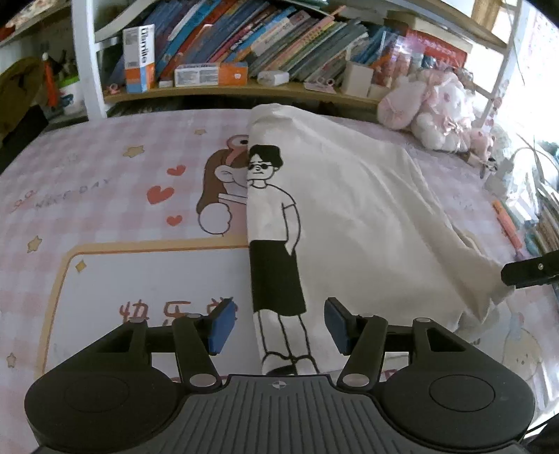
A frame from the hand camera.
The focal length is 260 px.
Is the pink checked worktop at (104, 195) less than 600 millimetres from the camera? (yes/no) Yes.
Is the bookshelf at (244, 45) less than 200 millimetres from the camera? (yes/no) No.
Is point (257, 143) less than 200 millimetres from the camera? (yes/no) No.
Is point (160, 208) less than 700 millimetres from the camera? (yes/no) Yes.
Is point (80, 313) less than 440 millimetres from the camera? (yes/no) Yes.
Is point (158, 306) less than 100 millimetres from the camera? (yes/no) No.
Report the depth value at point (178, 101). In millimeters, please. 493
